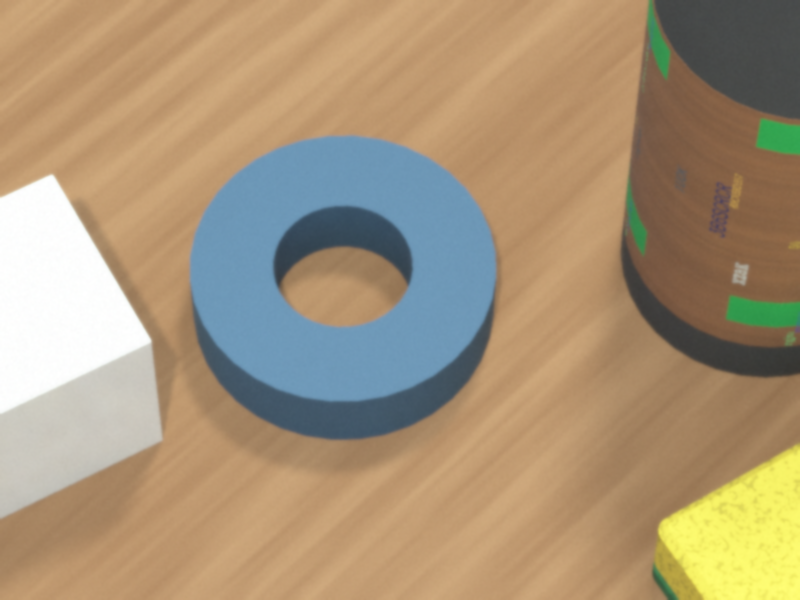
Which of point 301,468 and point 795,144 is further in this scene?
point 301,468

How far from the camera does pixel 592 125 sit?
0.86 m

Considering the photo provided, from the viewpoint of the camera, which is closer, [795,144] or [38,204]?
[795,144]

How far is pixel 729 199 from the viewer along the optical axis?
2.505ft

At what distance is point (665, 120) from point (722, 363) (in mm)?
84

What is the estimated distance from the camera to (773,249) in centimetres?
77.5

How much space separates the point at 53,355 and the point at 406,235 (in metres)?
0.10

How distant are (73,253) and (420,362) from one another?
0.271 feet

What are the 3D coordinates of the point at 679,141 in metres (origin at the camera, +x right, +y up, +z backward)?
(0.059, 0.034, -0.760)

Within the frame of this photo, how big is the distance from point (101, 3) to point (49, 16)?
0.52 inches

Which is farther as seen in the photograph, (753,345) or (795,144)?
(753,345)

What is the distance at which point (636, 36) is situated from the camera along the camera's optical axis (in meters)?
0.87

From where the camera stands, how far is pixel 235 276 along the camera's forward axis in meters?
0.82

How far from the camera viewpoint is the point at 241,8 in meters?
0.88

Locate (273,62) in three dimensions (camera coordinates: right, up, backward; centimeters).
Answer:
(-3.1, 5.8, -86.8)

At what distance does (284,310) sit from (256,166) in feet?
0.13

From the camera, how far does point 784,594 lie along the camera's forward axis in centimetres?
77.2

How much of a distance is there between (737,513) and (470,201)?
0.10 meters

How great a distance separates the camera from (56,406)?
2.551 feet

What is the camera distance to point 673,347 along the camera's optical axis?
0.83m

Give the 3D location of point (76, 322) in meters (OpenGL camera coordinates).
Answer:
(-0.070, -0.005, -0.777)
